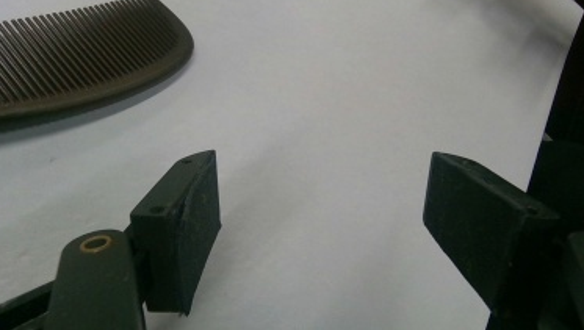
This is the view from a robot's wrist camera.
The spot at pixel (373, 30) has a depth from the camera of 0.245 meters.
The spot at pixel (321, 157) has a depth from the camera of 0.173 meters.
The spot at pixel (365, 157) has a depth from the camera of 0.186 meters.
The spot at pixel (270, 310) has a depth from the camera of 0.129 meters.
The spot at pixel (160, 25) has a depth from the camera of 0.168 meters.
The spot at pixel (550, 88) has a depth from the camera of 0.318 meters.
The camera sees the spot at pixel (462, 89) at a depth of 0.257 meters.
